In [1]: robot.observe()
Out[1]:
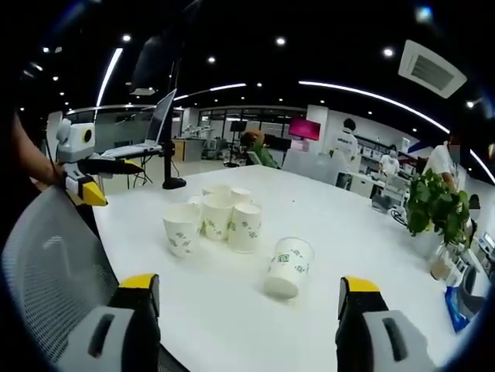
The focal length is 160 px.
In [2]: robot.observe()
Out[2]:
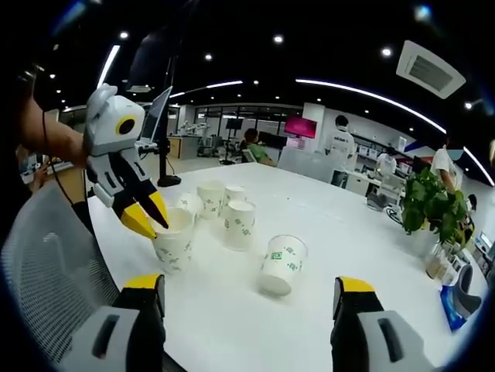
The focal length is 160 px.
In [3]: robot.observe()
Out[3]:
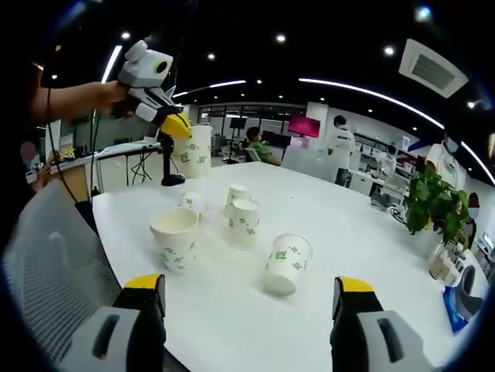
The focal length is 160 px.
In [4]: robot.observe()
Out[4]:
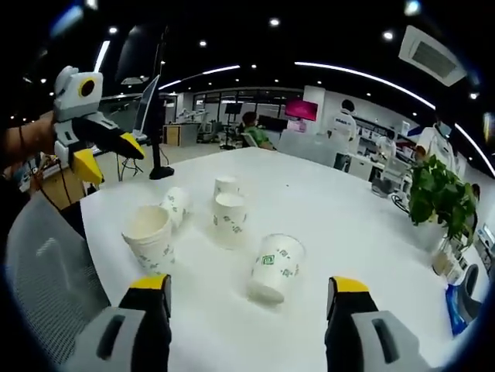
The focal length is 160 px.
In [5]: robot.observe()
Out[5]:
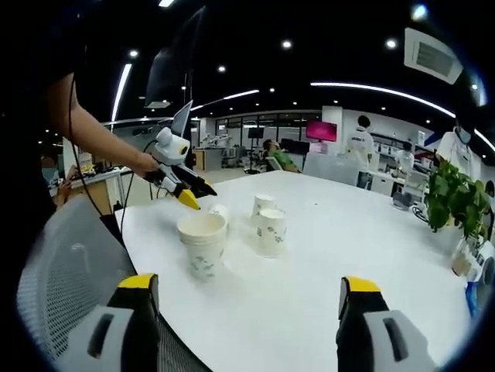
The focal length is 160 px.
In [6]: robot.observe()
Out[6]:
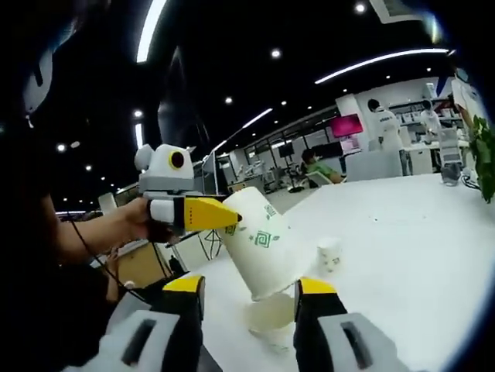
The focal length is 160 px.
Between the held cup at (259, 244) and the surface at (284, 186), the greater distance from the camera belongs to the surface at (284, 186).
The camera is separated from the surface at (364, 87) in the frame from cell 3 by 2.215 meters.
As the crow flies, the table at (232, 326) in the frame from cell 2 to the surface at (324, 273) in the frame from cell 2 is 0.206 meters.
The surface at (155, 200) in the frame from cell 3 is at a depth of 0.446 meters.
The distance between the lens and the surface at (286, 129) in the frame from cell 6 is 5.292 meters.
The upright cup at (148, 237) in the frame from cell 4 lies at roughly 0.160 meters from the camera.
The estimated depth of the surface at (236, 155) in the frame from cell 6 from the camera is 5.452 meters.
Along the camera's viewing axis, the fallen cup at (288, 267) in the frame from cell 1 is 0.209 meters out.
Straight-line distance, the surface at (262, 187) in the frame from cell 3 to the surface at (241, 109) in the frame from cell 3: 5.128 meters.
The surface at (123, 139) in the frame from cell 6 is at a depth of 2.665 meters.
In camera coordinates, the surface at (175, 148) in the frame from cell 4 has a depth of 4.152 meters.
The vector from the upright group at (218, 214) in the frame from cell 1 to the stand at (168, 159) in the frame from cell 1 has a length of 0.583 meters.
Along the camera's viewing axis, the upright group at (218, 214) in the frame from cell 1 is 0.313 meters out.
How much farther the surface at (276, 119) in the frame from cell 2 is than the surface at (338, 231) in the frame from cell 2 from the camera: 4.407 meters.
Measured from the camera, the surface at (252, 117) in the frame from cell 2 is 4.960 meters away.
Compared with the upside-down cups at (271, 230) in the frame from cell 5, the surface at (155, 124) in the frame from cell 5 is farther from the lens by 4.380 meters.
